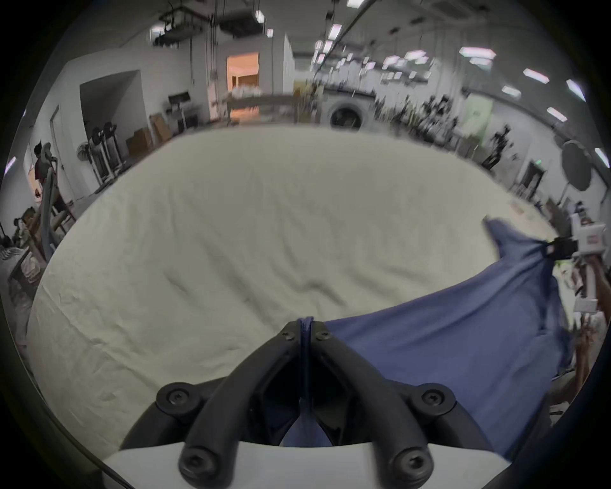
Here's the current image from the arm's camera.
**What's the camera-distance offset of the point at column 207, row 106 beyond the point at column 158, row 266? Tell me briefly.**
It's 3958mm farther away.

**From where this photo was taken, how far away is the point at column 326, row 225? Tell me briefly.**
About 262mm from the camera.

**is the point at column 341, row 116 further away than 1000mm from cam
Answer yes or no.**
Yes

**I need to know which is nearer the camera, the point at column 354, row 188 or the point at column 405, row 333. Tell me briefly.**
The point at column 405, row 333 is closer to the camera.

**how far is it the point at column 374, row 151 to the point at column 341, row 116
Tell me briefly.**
Estimated: 1593mm.

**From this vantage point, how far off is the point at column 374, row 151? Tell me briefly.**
Depth: 543mm.

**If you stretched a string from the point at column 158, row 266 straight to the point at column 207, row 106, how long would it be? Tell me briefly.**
Roughly 6749mm in a straight line.

